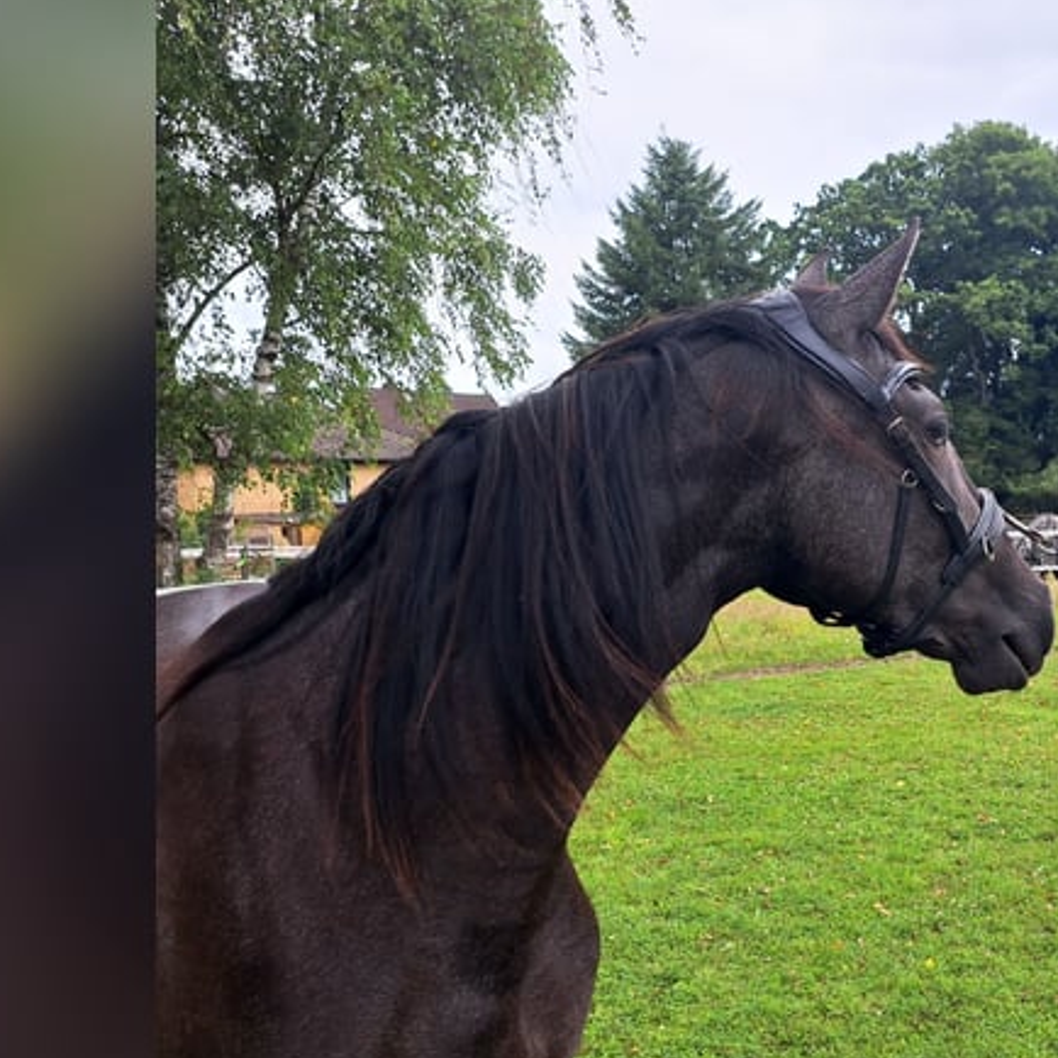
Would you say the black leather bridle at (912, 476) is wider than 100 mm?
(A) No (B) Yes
B
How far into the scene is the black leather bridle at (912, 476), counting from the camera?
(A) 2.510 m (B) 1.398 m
B
